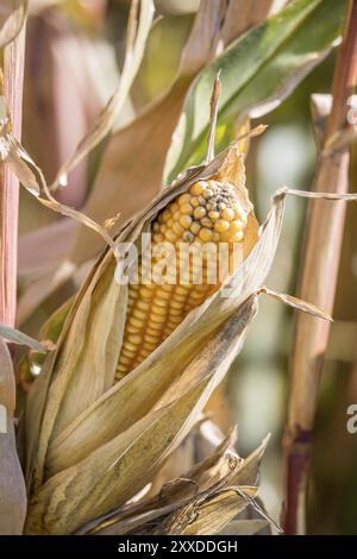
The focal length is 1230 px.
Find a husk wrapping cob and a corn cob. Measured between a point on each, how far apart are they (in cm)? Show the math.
Husk wrapping cob: at (144, 394), depth ≈ 64.1 cm
Corn cob: at (187, 294), depth ≈ 62.2 cm
Offset in the image plane ≈ 5.7 cm
Depth offset = 64.1 - 62.2 = 1.9 cm
Total distance = sqrt(offset in the image plane^2 + depth offset^2) = sqrt(5.7^2 + 1.9^2) = 6.0 cm
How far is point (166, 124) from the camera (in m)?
0.791
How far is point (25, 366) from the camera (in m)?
0.722
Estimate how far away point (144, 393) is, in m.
0.640
